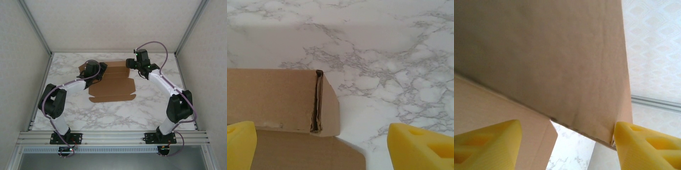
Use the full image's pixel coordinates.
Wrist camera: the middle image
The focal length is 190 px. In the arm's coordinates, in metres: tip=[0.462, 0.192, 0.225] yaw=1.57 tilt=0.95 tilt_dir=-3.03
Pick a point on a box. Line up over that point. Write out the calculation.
Box: pixel (238, 94)
Going straight down, the gripper lands at: (345, 153)
Offset right in the image: about -0.081 m
Offset up in the image: about 0.038 m
Image right, in the arm's axes = (cos(yaw), sin(yaw)) = (cos(1.57), sin(1.57)) = (0.001, 1.000)
Image up, in the arm's axes = (-sin(yaw), cos(yaw)) = (-1.000, 0.001)
Move = offset right * image right + offset up * image up = -0.081 * (0.001, 1.000) + 0.038 * (-1.000, 0.001) = (-0.038, -0.081) m
New position = tip + move = (0.462, 0.192) + (-0.038, -0.081) = (0.424, 0.111) m
Length of the move = sqrt((-0.038)^2 + (-0.081)^2) = 0.089 m
Lined up before the move (within 0.02 m)? 0.089 >= 0.02, so no
